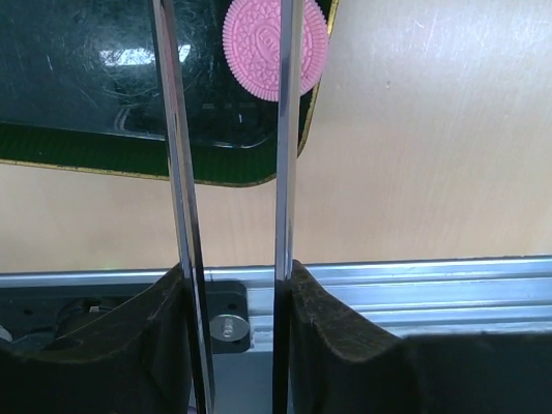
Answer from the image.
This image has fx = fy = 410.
How do the point at <37, 217> and the point at <242, 285> compare, which is closer to the camera?
point at <37, 217>
What distance is the point at <249, 54> from the camera at? Answer in millimeters. Just the number.
163
Where along the depth axis is the point at <355, 173>, counting from the camera? Answer in millimeters. Just the number.
220
